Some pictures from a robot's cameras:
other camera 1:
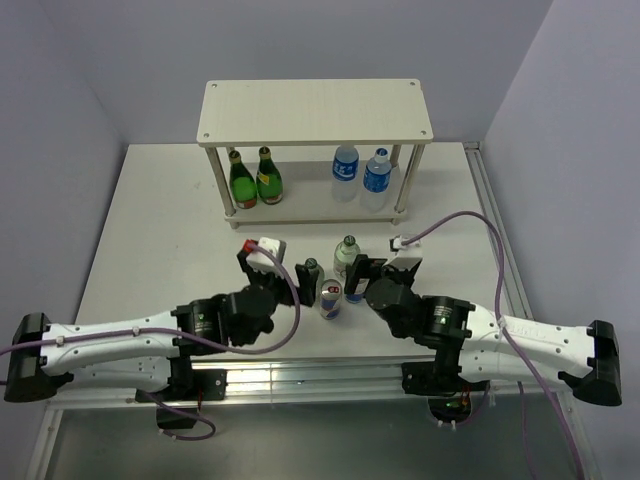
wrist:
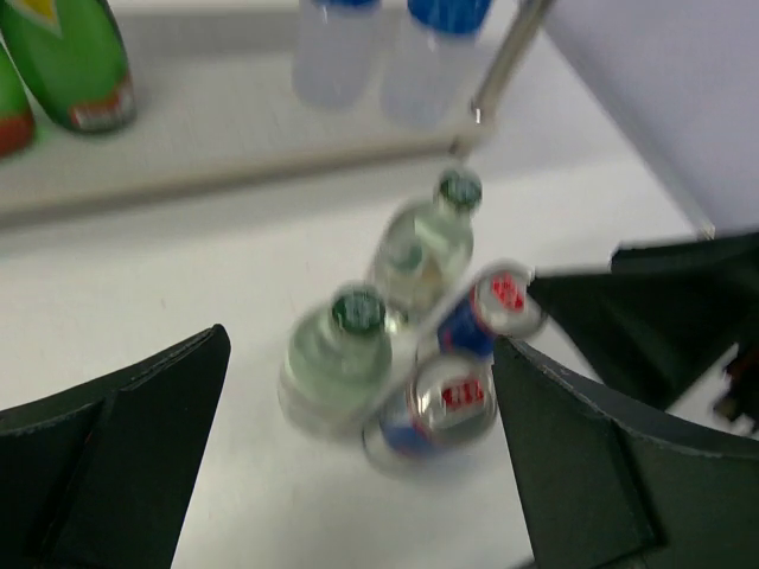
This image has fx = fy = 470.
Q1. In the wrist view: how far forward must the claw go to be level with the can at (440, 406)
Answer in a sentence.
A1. It's 1.1 in.

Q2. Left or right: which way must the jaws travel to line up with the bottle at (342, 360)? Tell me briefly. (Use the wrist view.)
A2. My answer: left.

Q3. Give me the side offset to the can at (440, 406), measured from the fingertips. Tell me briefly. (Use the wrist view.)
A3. Estimate: 1.5 in to the right.

